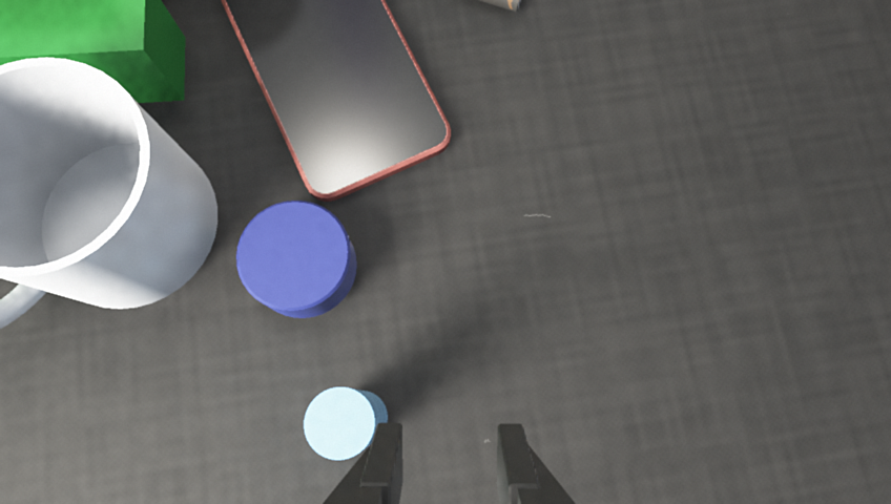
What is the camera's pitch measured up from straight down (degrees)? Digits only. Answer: 13
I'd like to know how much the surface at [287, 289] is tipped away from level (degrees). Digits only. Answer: 0
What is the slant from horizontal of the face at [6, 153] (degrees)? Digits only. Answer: 90
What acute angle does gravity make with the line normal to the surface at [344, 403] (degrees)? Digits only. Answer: 0
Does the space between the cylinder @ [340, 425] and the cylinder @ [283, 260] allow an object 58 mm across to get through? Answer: no
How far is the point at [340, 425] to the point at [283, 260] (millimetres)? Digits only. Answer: 86
